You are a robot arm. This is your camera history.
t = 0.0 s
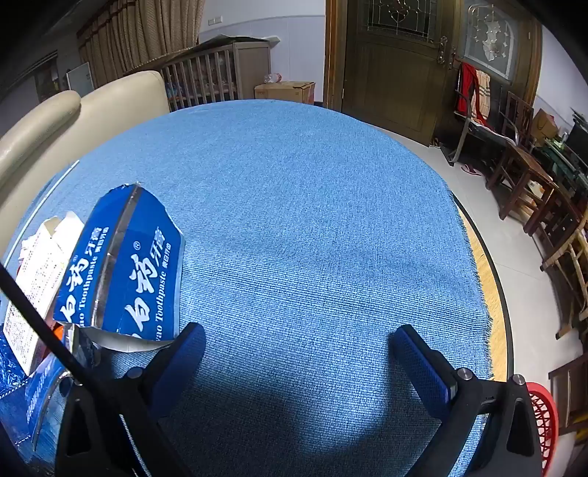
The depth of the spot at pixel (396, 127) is 177 centimeters.
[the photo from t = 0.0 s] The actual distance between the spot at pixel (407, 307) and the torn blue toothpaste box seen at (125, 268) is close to 15 centimeters.
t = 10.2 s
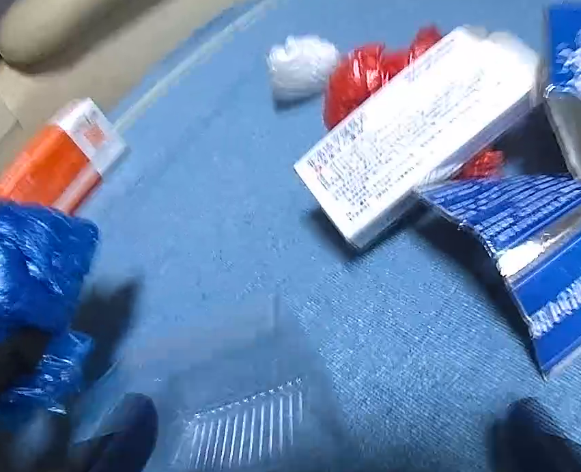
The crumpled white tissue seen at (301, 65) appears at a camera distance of 28 centimeters.
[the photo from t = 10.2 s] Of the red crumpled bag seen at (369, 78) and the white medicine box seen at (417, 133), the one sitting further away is the red crumpled bag.
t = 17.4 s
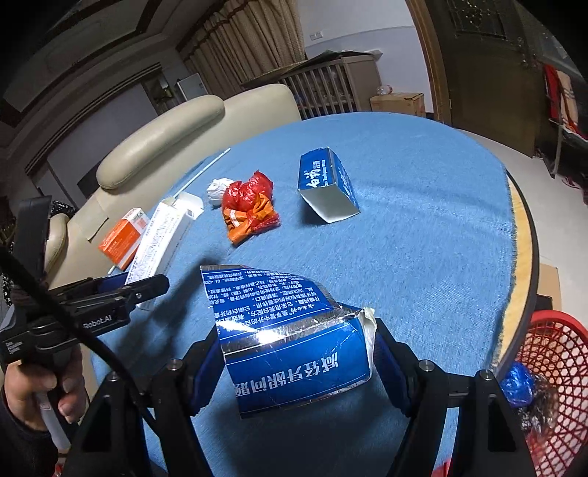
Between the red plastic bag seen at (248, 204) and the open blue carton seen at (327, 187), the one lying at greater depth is the red plastic bag.
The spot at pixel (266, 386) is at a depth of 8 centimeters.
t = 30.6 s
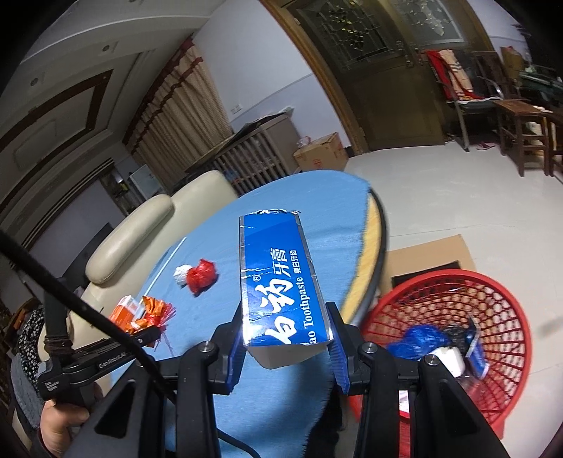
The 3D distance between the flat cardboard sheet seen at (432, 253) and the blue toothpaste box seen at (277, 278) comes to 45 centimeters.
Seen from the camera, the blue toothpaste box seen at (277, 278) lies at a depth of 11 centimeters.
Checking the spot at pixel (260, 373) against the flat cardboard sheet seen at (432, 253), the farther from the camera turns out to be the flat cardboard sheet seen at (432, 253).
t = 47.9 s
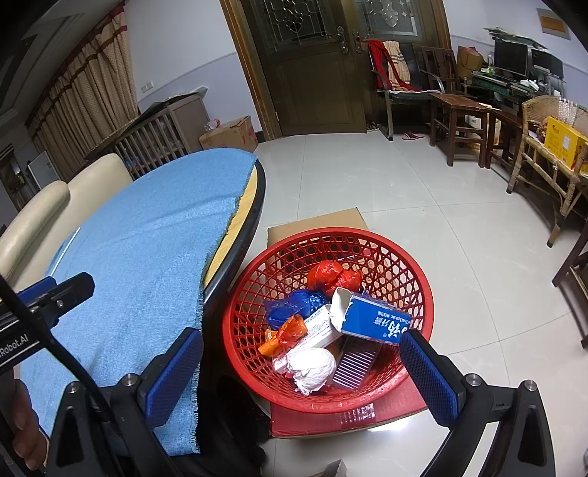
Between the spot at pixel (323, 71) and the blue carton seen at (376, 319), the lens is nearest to the blue carton seen at (376, 319).
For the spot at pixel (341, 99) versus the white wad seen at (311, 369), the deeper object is the spot at pixel (341, 99).
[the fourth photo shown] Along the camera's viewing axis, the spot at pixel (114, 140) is 324 centimeters out.
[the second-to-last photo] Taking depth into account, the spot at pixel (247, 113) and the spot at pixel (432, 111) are 230 centimeters apart.
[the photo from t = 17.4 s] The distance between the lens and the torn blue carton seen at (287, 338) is 9 centimeters.
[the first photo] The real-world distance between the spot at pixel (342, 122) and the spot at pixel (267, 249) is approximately 27 centimeters.
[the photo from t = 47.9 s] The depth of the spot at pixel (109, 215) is 57 centimeters.
